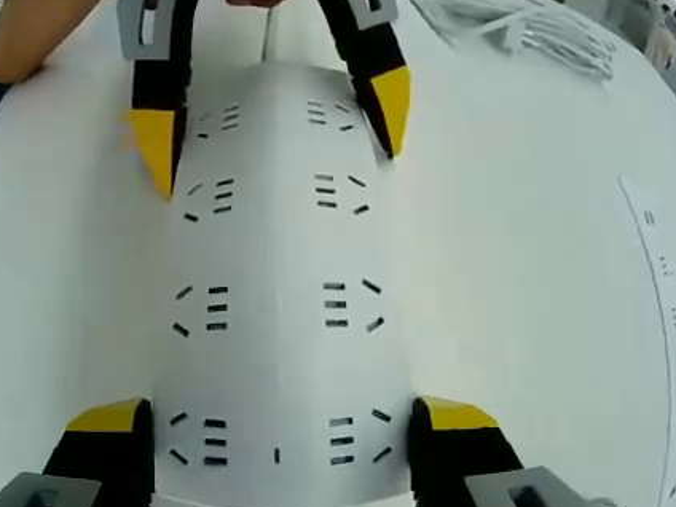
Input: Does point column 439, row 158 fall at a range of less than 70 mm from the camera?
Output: No
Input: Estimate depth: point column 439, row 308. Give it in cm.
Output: 14.7 cm
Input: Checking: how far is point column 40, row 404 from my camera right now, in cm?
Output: 10.4 cm
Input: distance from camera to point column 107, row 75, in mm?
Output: 200 mm
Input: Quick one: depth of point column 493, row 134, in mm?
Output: 198 mm
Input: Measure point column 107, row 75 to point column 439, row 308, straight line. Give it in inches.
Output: 11.5 in
